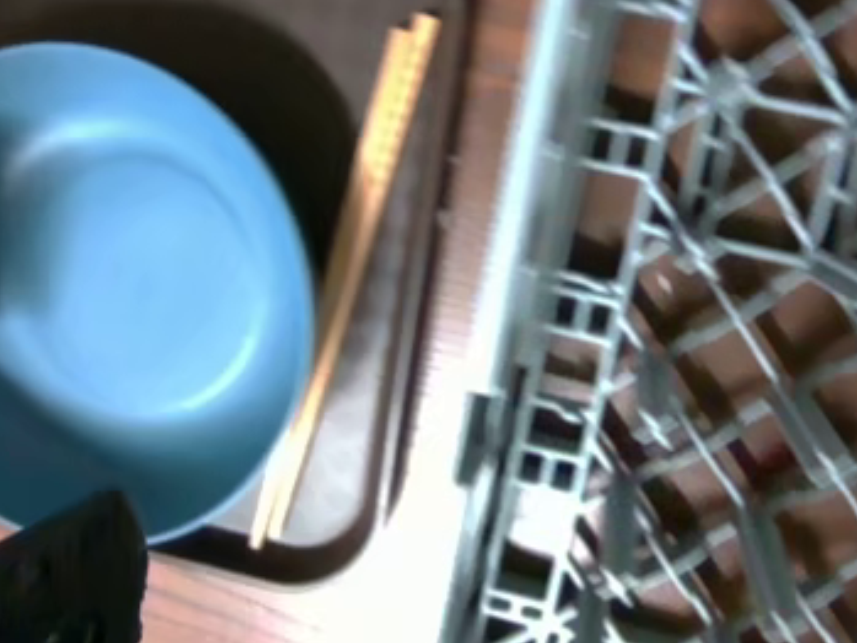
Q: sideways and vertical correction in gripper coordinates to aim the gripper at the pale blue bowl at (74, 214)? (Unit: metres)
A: You'd move 0.198 meters to the left and 0.058 meters down.
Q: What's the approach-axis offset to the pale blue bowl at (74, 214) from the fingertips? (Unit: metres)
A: That'd be 0.259 meters.
